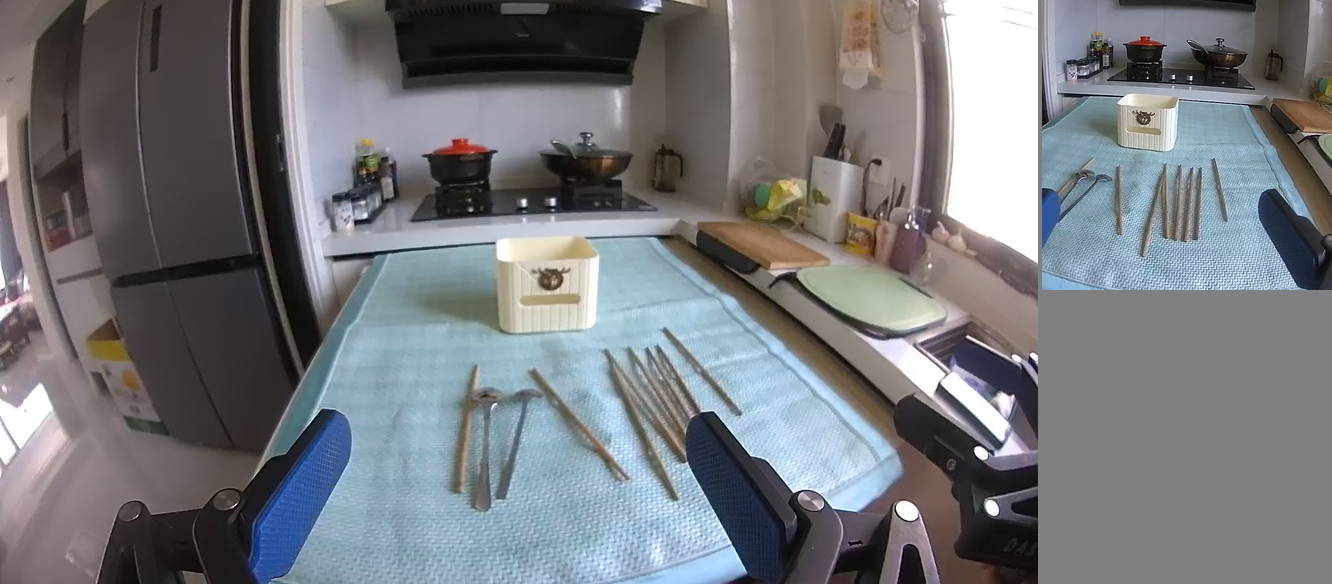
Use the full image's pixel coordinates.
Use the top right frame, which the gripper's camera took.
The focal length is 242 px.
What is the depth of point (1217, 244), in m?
0.363
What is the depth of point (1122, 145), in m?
0.690
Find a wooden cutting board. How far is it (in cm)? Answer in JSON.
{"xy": [1311, 115], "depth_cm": 73.4}
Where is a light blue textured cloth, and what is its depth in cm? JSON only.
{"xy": [1201, 263], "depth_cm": 32.3}
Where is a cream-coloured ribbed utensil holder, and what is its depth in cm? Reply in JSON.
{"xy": [1147, 127], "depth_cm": 65.4}
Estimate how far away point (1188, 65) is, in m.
1.617
